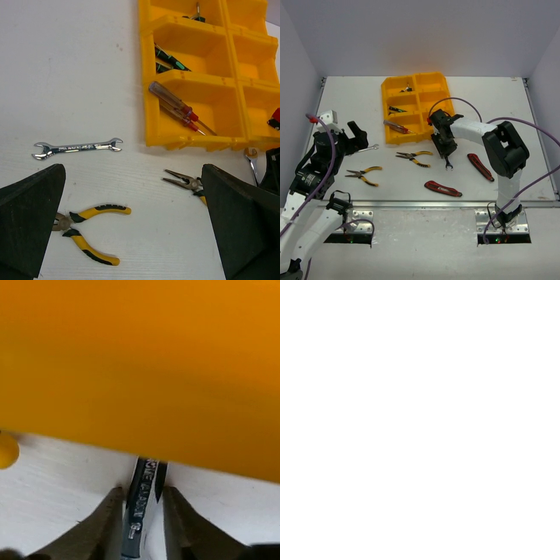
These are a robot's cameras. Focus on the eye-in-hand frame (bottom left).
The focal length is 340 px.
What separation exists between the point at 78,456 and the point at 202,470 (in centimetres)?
5.1

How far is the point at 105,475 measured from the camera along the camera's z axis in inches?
5.53

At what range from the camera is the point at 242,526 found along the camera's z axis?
15.8 cm

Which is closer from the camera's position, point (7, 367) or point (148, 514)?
point (7, 367)

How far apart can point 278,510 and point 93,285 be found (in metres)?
0.124

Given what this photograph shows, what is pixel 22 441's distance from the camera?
5.17 inches

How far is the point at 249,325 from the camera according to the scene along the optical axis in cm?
10.6

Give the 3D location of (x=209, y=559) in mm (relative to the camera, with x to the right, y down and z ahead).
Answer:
(15, 30, 70)

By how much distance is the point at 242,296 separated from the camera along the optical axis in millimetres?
101

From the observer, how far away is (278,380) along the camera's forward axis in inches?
4.55

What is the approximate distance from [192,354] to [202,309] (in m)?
0.014

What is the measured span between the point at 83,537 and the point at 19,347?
0.062 metres

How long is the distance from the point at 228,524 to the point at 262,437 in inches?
2.17

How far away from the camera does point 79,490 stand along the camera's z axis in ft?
0.479

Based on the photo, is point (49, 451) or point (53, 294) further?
point (49, 451)

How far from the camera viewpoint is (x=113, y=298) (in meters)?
0.101

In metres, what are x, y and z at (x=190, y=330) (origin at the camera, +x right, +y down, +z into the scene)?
(0.016, -0.028, 0.107)

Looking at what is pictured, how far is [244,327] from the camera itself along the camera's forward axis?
0.347 feet

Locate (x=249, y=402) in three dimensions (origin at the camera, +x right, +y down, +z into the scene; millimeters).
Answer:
(39, -6, 117)

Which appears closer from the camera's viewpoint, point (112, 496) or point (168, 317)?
point (168, 317)

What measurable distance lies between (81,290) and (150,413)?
0.045 metres
